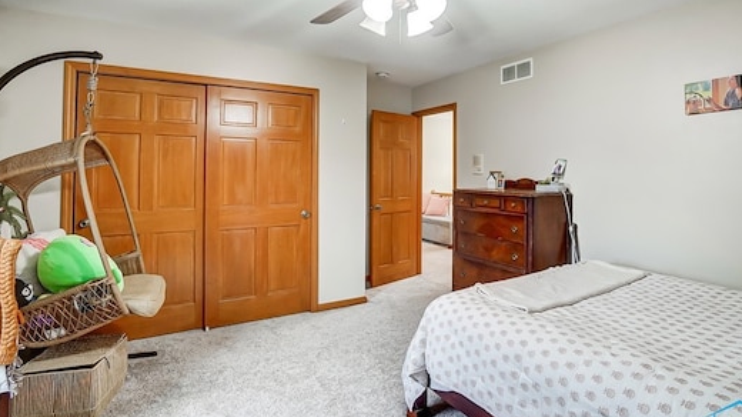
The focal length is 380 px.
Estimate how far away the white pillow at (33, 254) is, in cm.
181.9
